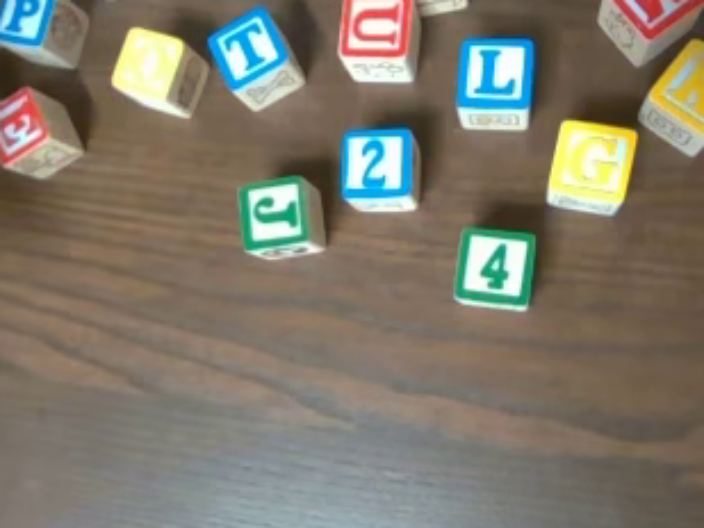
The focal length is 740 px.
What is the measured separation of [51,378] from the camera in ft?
1.223

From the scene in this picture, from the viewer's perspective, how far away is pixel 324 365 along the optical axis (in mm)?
343

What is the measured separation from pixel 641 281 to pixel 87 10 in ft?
1.013

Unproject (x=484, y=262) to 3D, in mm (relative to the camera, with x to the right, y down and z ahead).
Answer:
(54, 0, 303)

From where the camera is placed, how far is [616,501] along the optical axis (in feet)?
1.012

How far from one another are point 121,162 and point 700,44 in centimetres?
27.1

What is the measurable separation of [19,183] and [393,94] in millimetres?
202

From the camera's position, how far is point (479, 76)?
313 millimetres

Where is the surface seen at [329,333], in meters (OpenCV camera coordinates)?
(-0.010, 0.033, 0.344)

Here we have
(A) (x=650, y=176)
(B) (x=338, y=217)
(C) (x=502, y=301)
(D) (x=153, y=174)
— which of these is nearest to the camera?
(C) (x=502, y=301)

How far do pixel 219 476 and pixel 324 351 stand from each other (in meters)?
0.078

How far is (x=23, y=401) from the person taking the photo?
1.228 feet

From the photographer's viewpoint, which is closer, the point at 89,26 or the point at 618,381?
the point at 618,381

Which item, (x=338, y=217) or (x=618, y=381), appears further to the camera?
(x=338, y=217)

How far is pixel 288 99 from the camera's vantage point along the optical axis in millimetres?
363

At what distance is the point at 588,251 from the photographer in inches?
12.76

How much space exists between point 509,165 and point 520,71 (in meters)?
0.044

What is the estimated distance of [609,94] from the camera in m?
0.330

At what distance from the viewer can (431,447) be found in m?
0.328

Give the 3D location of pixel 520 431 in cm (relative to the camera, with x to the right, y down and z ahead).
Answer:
(7.4, 7.3, 32.1)

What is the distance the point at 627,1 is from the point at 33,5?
276 mm

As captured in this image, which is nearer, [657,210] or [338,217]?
[657,210]

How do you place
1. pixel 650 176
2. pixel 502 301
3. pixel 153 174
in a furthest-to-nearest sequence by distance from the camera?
pixel 153 174, pixel 650 176, pixel 502 301
